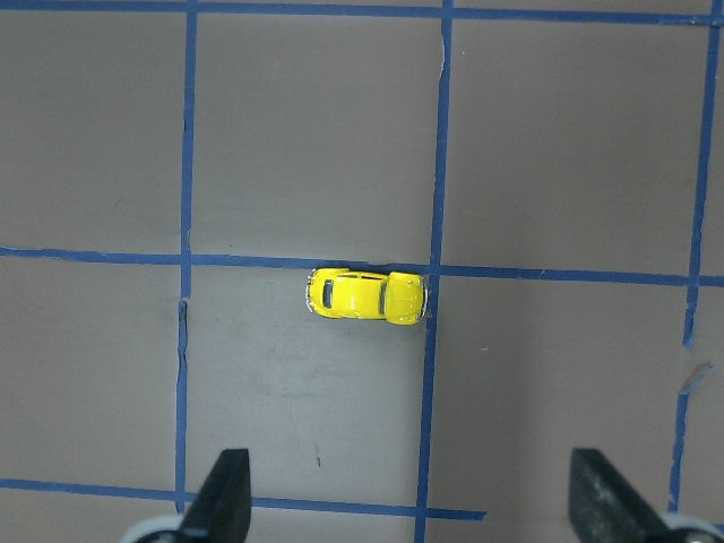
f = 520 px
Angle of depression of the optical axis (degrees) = 86
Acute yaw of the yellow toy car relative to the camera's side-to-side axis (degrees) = 4
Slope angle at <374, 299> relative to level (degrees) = 13
